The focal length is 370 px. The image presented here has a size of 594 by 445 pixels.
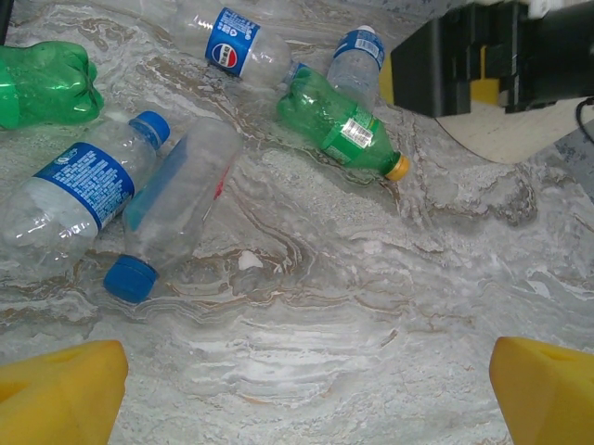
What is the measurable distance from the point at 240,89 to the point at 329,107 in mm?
113

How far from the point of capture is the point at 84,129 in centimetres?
32.0

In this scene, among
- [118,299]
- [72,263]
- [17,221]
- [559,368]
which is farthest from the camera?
[118,299]

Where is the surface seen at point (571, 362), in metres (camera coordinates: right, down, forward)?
(0.055, 0.028, 0.073)

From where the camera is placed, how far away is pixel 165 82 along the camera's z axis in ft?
1.25

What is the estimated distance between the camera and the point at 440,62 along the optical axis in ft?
0.74

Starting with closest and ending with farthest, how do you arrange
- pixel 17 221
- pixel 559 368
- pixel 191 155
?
pixel 559 368
pixel 17 221
pixel 191 155

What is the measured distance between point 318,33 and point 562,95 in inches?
14.85

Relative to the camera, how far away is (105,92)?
1.141ft

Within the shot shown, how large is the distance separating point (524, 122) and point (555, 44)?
0.27 meters

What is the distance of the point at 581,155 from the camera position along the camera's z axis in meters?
0.66

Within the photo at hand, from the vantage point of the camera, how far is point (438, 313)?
37.0cm

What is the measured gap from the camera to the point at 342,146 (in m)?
0.38

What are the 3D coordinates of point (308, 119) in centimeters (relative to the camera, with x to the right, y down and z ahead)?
(0.7, -10.5, 36.6)

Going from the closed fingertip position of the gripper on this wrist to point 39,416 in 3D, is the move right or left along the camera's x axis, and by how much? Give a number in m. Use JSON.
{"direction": "left", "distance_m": 0.049}

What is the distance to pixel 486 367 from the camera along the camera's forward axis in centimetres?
36.0

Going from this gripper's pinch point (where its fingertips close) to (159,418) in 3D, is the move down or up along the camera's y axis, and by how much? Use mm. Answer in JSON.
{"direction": "down", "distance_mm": 98}

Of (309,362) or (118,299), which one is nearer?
(118,299)

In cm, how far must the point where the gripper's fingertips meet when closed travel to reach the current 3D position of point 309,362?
22.3

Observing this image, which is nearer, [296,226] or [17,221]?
[17,221]

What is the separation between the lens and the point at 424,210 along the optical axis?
1.416ft

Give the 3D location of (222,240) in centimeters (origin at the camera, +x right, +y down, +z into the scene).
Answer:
(-7.0, 1.5, 32.2)

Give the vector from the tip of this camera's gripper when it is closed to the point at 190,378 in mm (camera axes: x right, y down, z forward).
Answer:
(-82, 78, 171)

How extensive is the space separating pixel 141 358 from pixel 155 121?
0.624ft

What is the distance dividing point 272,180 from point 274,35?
0.543ft

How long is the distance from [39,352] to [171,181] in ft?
0.47

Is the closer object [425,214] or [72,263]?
[72,263]
